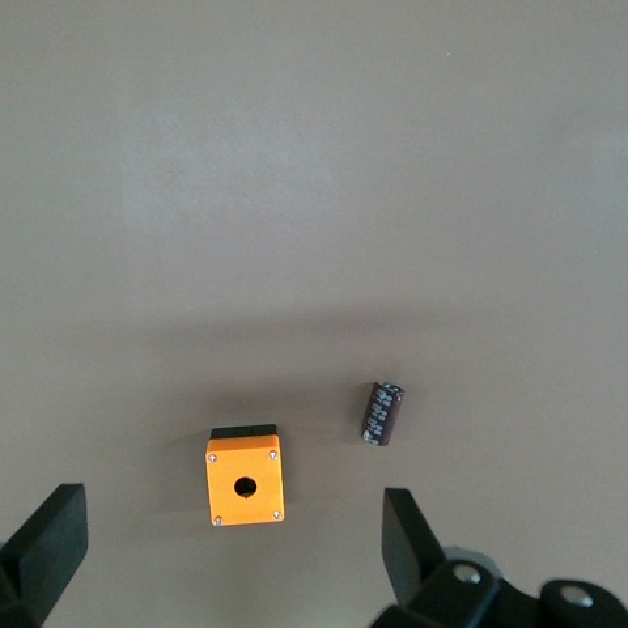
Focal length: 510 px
> how far is the small black cylinder off the gripper centerline, left or right?
1: right by 12.8cm 2: left by 12.8cm
1
> How far should I advance the hand so its fingertips are level with the small black cylinder?
1: 35.5cm 2: 18.2cm 3: 69.2cm 4: 135.2cm
1
